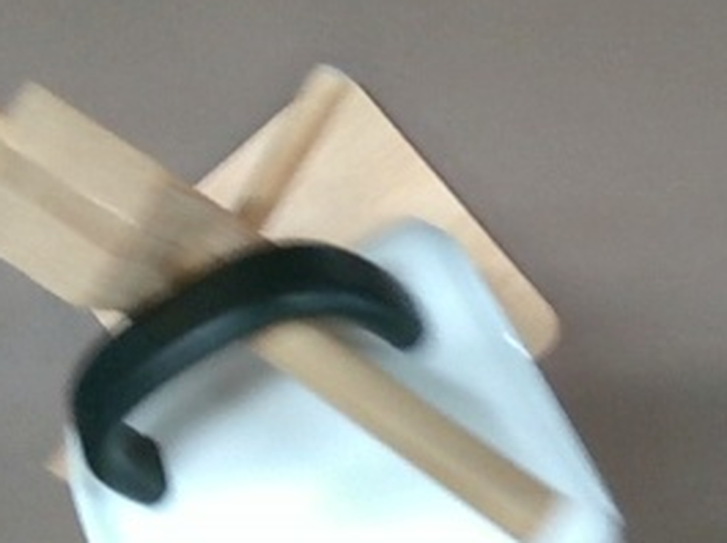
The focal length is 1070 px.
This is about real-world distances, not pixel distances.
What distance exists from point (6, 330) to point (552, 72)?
0.932 feet

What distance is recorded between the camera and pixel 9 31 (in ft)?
1.723

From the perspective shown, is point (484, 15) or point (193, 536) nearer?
point (193, 536)

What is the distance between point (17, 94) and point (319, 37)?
14.7 cm

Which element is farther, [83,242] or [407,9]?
[407,9]

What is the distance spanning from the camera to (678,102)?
0.495 m

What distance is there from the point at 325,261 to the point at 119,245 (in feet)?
0.111

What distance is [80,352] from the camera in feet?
1.660

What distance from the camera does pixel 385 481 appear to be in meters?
0.192

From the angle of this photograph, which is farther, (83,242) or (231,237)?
(231,237)

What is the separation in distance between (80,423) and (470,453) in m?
0.075

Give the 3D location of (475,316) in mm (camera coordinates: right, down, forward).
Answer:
(21, 8, 194)

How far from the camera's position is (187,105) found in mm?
514

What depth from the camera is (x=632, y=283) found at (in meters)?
0.488

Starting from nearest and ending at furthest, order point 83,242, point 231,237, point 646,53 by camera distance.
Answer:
point 83,242
point 231,237
point 646,53

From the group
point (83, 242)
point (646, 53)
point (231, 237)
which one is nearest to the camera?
point (83, 242)

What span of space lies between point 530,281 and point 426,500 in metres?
0.312

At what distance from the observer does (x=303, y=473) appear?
0.197 meters

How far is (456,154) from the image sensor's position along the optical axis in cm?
50.1

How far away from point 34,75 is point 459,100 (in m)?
0.203

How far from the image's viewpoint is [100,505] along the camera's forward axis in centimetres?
21.1

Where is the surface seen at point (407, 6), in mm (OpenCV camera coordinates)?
(21, -122, 510)

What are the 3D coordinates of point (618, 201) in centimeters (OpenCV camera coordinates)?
(11.8, -3.1, 49.2)
